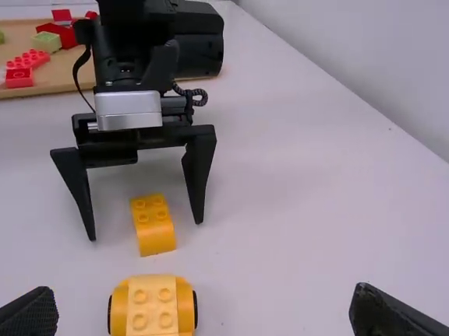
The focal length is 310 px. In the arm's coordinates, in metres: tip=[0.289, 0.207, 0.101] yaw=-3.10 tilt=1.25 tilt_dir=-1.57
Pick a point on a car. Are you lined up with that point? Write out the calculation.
Car: at (153, 323)
Where the gripper would land if it went straight down: below the picture
Gap right in the picture ~ -0.021 m
Gap up in the picture ~ 0.034 m
Picture right, in the arm's axes = (cos(yaw), sin(yaw)) = (cos(-3.10), sin(-3.10)) = (-0.999, -0.042)
Picture up, in the arm's axes = (-sin(yaw), cos(yaw)) = (0.042, -0.999)
Move = gap right * picture right + gap up * picture up = -0.021 * (-0.999, -0.042) + 0.034 * (0.042, -0.999) = (0.022, -0.033) m
New position = tip + move = (0.289, 0.207) + (0.022, -0.033) = (0.311, 0.174) m
Length of the move = sqrt(0.022**2 + (-0.033)**2) = 0.040 m
Lined up (within 0.02 m)? 0.040 >= 0.02, so no
